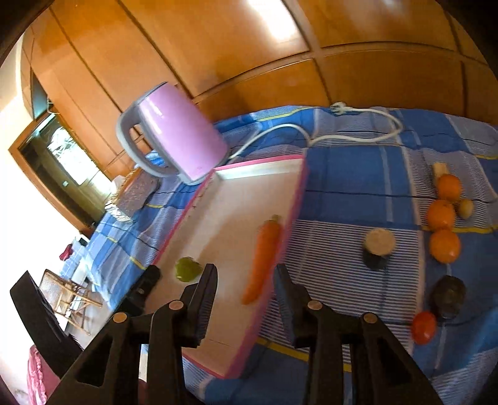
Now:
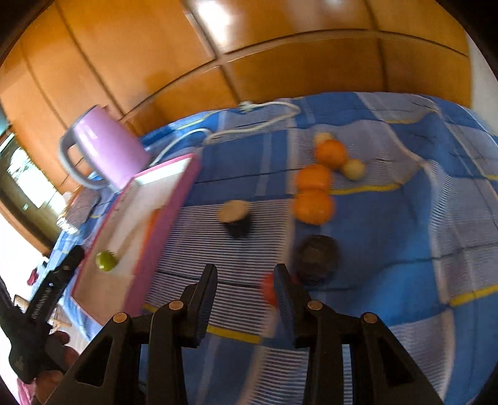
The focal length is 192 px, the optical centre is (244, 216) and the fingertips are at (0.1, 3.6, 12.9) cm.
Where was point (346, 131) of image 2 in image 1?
[449, 161]
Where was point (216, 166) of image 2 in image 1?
[327, 174]
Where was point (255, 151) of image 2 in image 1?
[370, 166]
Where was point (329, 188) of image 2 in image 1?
[451, 226]
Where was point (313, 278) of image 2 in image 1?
[446, 317]
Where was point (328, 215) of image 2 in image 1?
[455, 255]
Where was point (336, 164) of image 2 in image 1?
[455, 201]
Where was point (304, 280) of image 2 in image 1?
[439, 319]
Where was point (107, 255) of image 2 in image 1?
[187, 264]
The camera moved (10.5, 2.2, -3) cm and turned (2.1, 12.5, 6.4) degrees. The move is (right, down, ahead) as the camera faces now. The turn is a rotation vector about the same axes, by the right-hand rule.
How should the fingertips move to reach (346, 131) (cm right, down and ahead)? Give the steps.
In image 1: (449, 161)
Lens distortion: too large to triangulate
Estimated depth ≈ 25.0 cm
Right of the camera ≈ 16.2 cm
Down from the camera ≈ -13.5 cm
Offset = (right, down, depth) - fingertips = (16.2, -13.5, 25.0) - (0.1, 3.6, 12.9) = (16.1, -17.1, 12.1) cm
Between the fingers? no
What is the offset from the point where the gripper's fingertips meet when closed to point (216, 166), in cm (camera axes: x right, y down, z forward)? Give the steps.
In image 1: (327, 174)
Lens distortion: too large to triangulate
Estimated depth ≈ 31.3 cm
Right of the camera ≈ -4.7 cm
Down from the camera ≈ -8.5 cm
Offset = (right, down, depth) - fingertips = (-4.7, -8.5, 31.3) - (0.1, 3.6, 12.9) = (-4.8, -12.1, 18.4) cm
Between the fingers? no
